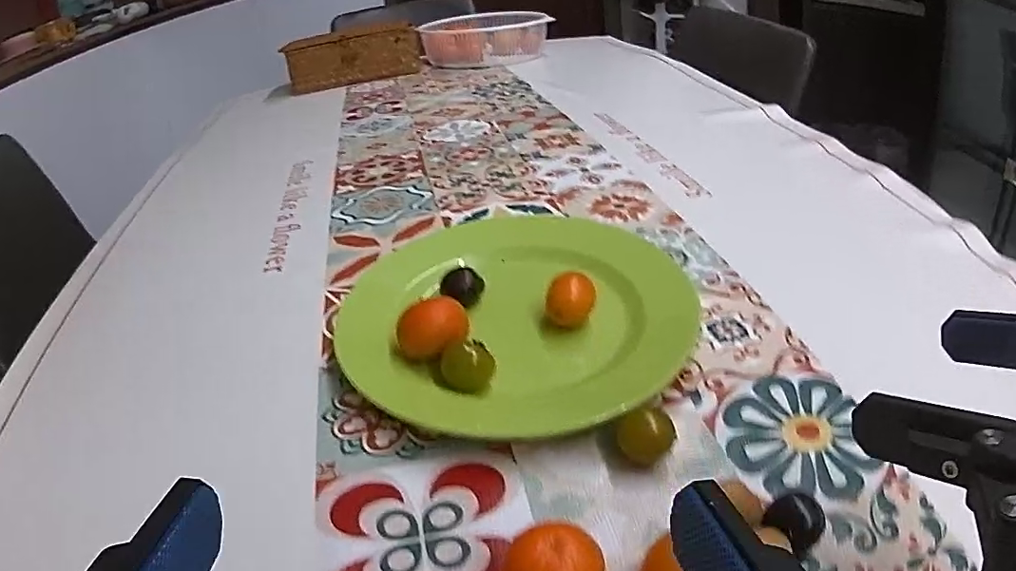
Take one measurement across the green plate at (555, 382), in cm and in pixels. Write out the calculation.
True size ≈ 21.4 cm
Edge pixels: (334, 333), (698, 323)
Size in the image = √((698 - 334)² + (333 - 323)²) = 364 px
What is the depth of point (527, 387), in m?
0.311
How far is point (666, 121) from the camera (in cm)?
66.2
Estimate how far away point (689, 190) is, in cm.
49.3
